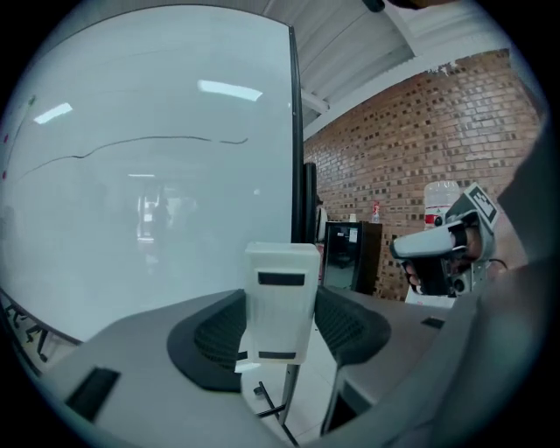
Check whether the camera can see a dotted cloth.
No.
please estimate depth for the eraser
About 3.3 in.
